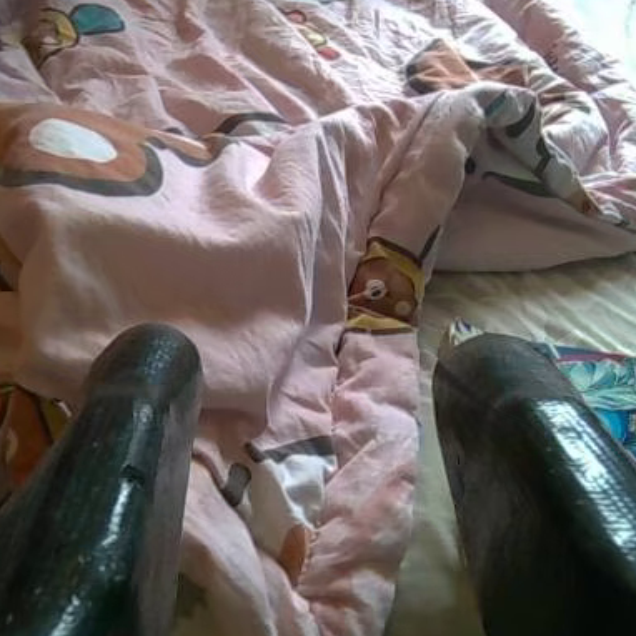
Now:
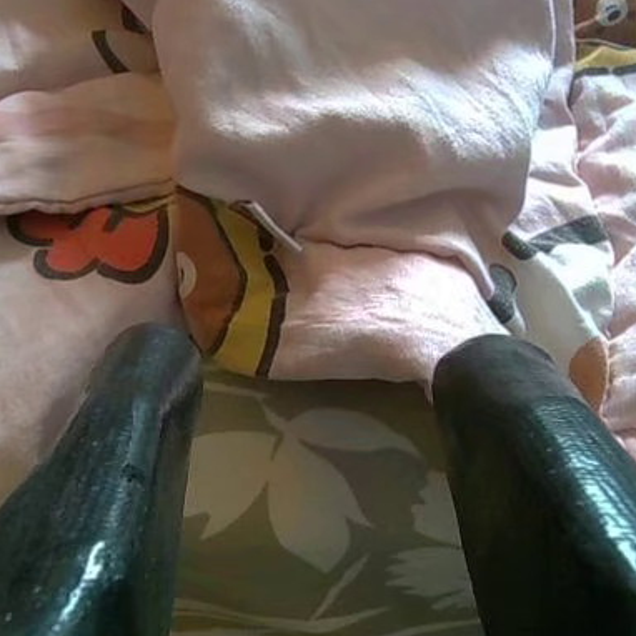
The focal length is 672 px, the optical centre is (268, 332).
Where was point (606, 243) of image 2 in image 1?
[333, 457]
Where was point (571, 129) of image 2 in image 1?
[334, 369]
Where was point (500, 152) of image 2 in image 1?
[242, 388]
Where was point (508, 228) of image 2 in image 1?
[251, 440]
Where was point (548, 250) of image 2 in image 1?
[283, 457]
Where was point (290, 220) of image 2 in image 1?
hidden
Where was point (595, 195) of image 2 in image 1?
[336, 420]
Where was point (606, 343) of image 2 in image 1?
[312, 530]
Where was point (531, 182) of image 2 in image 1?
[290, 406]
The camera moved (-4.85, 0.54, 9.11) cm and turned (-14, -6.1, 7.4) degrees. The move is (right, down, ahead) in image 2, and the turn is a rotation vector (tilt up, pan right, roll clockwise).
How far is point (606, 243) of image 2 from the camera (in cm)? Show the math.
In image 1: (333, 457)
Lens distortion: small
Corrected for the turn = (333, 457) rotated by (14, 6.1, -7.4) degrees = (410, 278)
Shift in x = 410 − 606 = -196 px
Pixels from centre = 410 − 268 = 142 px
Depth = (focal length × move right − pixels from centre × move ahead) ÷ shift = (672 × (-4.85) − 142 × 9.11) ÷ (-196) = (-3259.2 − 1293.62) ÷ (-196) = -4552.82 ÷ (-196) = 23.2 cm
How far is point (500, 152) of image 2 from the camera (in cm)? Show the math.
In image 1: (242, 388)
Lens distortion: small
Corrected for the turn = (242, 388) rotated by (14, 6.1, -7.4) degrees = (311, 221)
Shift in x = 311 − 500 = -189 px
Pixels from centre = 311 − 268 = 43 px
Depth = (focal length × move right − pixels from centre × move ahead) ÷ shift = (672 × (-4.85) − 43 × 9.11) ÷ (-189) = (-3259.2 − 391.73) ÷ (-189) = -3650.93 ÷ (-189) = 19.3 cm
